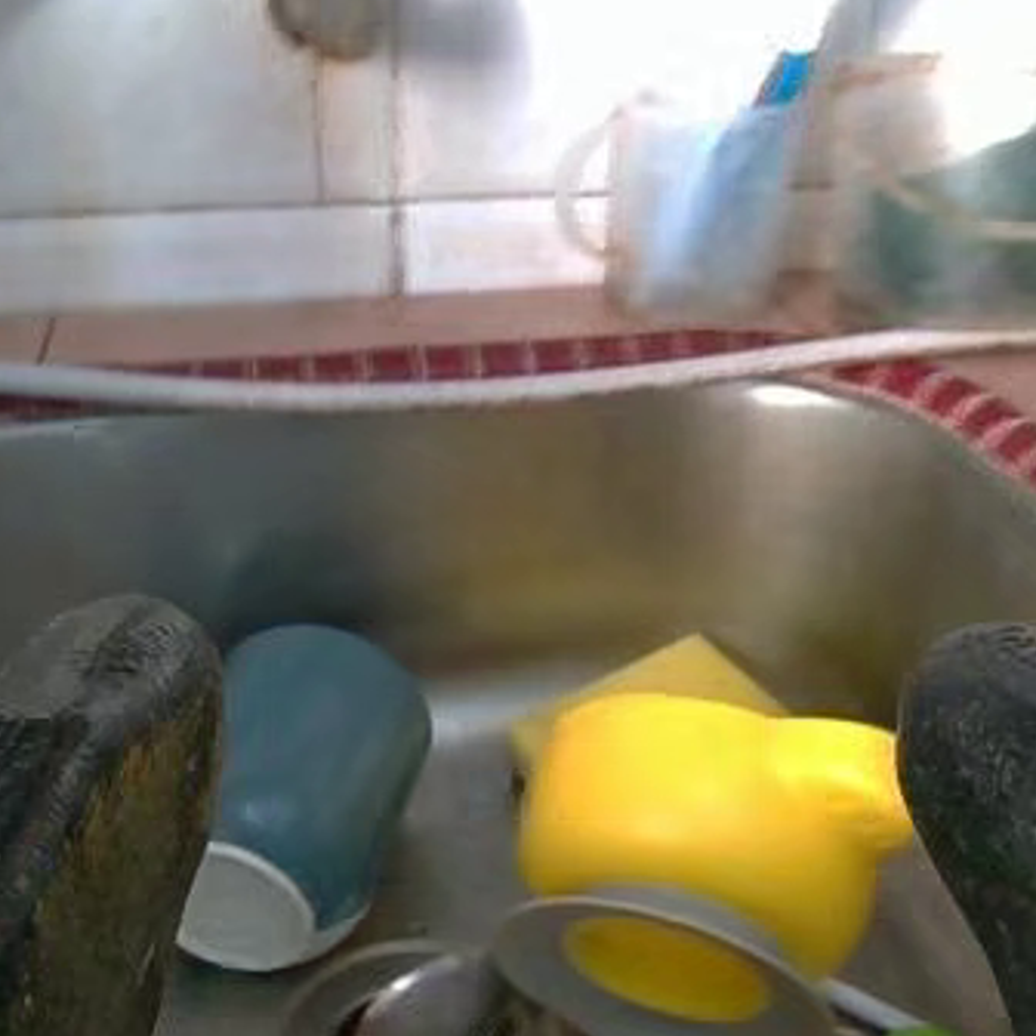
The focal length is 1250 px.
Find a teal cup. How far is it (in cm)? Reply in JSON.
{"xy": [300, 778], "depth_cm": 37.5}
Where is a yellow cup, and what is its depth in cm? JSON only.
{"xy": [701, 821], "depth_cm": 32.6}
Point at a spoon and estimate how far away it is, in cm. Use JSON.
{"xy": [405, 1022], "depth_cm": 37.9}
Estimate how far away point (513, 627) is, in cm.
47.1
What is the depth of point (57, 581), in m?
0.424
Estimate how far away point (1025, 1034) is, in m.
0.086
